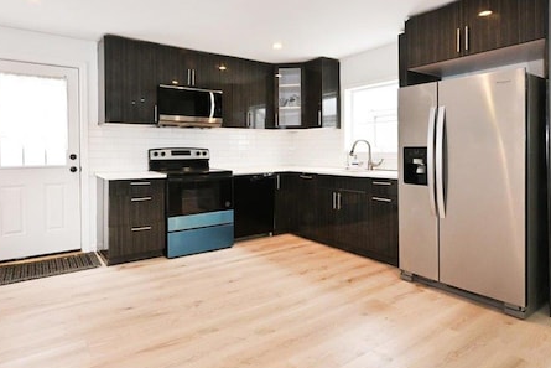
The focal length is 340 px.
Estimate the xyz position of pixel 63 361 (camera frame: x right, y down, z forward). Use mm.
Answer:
(-1160, 960, 1848)

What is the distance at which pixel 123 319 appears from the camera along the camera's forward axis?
233 cm

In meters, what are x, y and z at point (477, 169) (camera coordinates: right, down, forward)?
(1.44, -0.12, 2.66)

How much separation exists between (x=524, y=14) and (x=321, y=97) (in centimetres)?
235

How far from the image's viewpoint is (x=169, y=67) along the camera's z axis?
12.3ft

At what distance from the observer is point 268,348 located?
81.4 inches

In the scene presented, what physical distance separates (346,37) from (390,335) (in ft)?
9.56

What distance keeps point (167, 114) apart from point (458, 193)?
2.89 meters

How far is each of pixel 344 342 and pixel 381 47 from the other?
336 cm

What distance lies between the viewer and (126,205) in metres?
3.32

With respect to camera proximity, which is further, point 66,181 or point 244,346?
point 66,181

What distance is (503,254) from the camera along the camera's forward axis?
103 inches

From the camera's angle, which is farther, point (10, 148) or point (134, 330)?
point (10, 148)

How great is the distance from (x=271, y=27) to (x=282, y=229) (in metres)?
2.49

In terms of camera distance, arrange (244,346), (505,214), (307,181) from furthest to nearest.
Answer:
1. (307,181)
2. (505,214)
3. (244,346)

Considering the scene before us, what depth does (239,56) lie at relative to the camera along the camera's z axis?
171 inches

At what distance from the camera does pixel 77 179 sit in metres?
3.61

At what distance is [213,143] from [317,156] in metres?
1.51

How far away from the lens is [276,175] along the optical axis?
4442 millimetres

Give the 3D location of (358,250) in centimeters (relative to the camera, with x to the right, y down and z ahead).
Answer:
(85, 68, 380)

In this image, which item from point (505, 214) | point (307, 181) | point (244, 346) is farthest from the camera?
point (307, 181)

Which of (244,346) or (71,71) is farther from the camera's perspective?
(71,71)

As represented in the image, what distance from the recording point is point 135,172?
3745 millimetres
